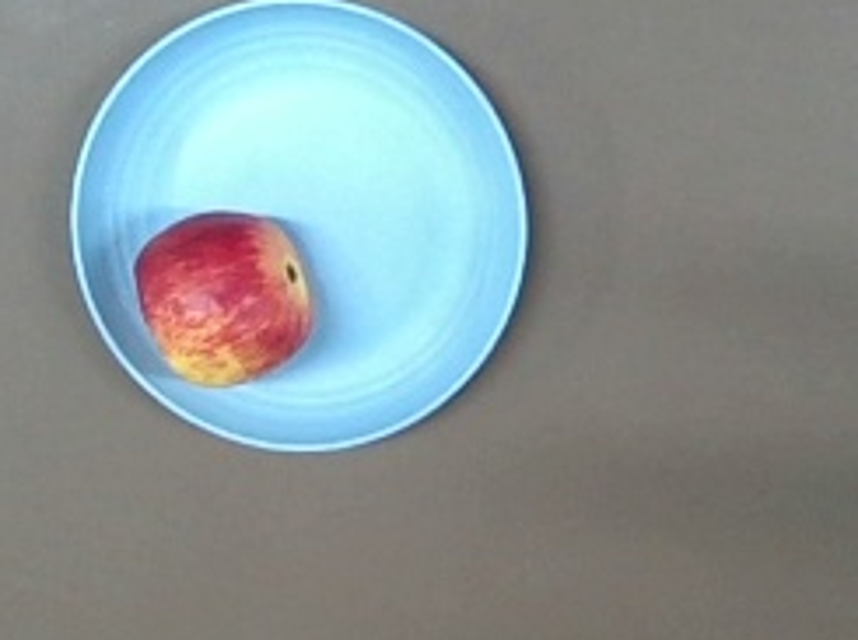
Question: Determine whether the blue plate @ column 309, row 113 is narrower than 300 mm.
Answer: yes

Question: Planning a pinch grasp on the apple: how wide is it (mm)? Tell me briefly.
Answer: Best guess: 68 mm.

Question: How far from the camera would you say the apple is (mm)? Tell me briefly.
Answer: It's roughly 552 mm from the lens.

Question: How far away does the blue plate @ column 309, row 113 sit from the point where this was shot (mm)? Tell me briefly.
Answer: The depth is 600 mm.

